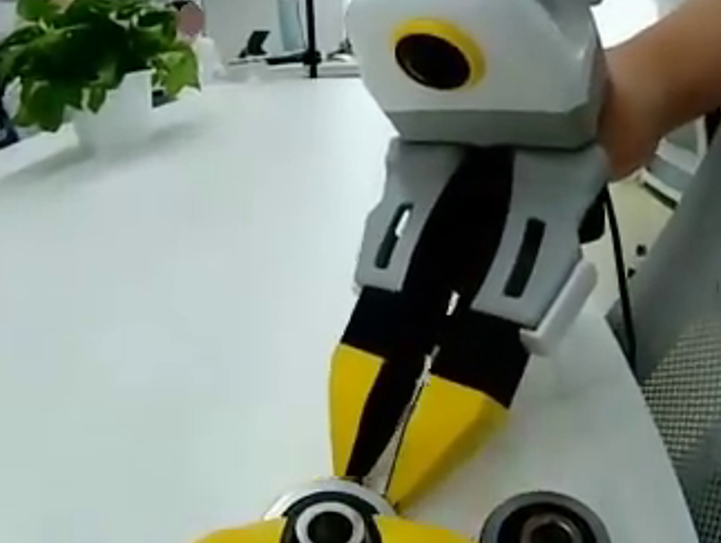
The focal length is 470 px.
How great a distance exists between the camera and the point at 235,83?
172.7cm

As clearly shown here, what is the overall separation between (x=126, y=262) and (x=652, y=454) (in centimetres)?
35.1

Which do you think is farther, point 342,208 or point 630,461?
point 342,208

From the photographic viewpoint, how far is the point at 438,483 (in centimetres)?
15.6

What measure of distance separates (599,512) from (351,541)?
92mm

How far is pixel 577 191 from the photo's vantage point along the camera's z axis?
136mm

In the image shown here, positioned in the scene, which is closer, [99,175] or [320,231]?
[320,231]

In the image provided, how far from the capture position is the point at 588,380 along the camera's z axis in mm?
204

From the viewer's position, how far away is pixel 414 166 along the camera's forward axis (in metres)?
0.18

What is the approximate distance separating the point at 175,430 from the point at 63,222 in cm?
34.9

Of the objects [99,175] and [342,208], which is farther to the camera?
[99,175]

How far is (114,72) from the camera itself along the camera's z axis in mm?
595

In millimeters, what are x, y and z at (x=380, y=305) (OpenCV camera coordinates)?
(7, 12, 163)

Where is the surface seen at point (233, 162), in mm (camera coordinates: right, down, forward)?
(-162, -142, 579)

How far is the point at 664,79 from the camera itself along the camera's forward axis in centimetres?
19.2

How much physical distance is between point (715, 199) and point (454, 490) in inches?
8.14

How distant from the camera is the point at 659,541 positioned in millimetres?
123

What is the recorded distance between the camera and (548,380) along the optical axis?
0.674 feet

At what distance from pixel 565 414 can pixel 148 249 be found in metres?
0.31

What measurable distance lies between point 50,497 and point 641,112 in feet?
1.02

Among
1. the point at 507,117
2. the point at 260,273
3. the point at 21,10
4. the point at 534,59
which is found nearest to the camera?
the point at 534,59

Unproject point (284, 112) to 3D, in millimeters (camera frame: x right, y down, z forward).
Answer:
(-158, -337, 952)

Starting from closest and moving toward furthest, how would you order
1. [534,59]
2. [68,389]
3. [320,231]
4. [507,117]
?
1. [534,59]
2. [507,117]
3. [68,389]
4. [320,231]
